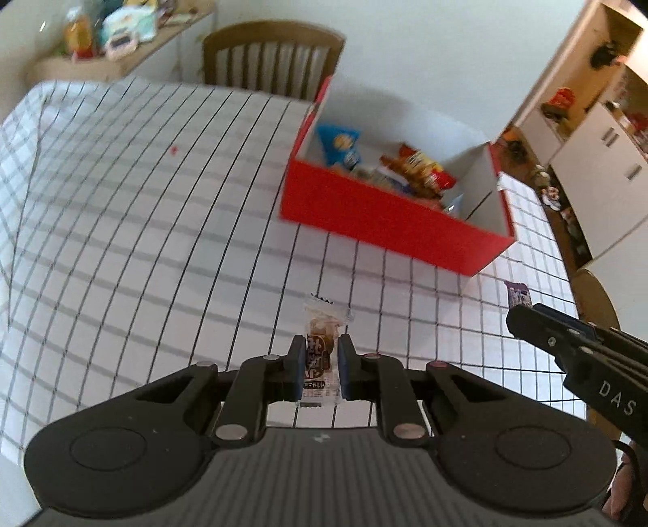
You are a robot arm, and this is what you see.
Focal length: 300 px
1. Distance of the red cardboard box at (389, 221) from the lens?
Roughly 33.3 cm
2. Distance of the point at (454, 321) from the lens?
Roughly 36.2 cm
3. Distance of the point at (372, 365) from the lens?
Roughly 9.8 cm
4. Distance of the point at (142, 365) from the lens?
Roughly 26.2 cm
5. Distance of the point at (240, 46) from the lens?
Roughly 71.5 cm
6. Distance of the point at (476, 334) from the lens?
Roughly 36.1 cm
